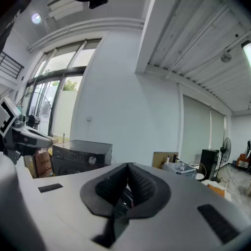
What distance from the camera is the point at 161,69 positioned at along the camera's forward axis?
1.611 meters

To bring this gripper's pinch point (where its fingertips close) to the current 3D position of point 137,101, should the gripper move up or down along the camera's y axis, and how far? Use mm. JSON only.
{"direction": "up", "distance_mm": 575}

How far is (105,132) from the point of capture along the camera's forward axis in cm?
146.9

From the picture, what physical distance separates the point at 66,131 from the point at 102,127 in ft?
3.927

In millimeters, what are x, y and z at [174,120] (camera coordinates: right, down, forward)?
(1213, -117, 1632)

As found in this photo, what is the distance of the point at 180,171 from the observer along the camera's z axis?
3.215ft

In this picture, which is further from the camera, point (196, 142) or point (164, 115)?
point (196, 142)

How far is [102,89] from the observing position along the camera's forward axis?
60.61 inches

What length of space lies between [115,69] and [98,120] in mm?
1339

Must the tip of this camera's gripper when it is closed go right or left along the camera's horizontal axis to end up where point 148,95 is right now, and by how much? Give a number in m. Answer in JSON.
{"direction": "right", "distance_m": 0.538}

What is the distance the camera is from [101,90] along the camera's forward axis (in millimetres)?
1537

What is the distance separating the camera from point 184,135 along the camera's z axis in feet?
5.741

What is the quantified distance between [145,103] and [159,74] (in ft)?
3.183

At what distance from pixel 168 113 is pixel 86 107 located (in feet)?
6.091

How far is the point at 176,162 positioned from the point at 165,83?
2003mm

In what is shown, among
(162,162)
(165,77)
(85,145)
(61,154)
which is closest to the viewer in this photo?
(61,154)

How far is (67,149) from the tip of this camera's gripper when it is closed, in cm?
79.7

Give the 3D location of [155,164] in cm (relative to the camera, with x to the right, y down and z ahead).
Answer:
(66.3, 86.8, 147.3)

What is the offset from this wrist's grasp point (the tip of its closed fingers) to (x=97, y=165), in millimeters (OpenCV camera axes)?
(-263, 314, 524)

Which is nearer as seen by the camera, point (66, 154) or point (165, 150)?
point (66, 154)

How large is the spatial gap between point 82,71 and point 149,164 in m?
3.138

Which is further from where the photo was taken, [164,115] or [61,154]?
[164,115]

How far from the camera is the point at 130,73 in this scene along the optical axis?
1.630 m

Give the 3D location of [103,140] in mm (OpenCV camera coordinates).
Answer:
(-447, 289, 1452)

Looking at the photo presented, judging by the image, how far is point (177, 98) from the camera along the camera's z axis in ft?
5.586

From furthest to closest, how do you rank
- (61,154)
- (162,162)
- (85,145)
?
(162,162) > (85,145) > (61,154)

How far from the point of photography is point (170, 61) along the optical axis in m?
1.336
